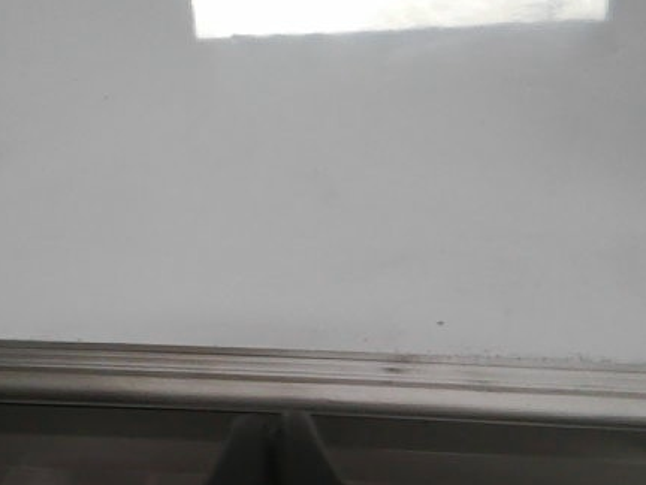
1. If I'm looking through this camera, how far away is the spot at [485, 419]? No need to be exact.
24cm
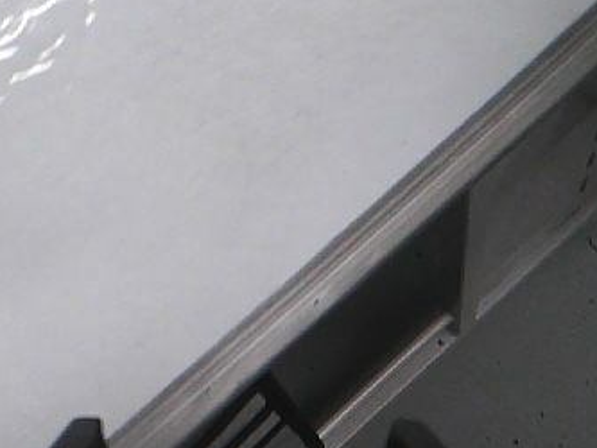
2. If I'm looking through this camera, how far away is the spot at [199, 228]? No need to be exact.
28cm
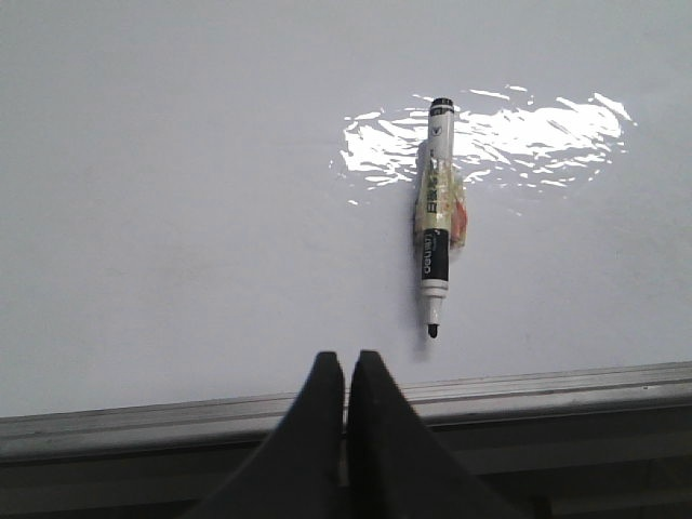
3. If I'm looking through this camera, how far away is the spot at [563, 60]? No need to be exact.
36cm
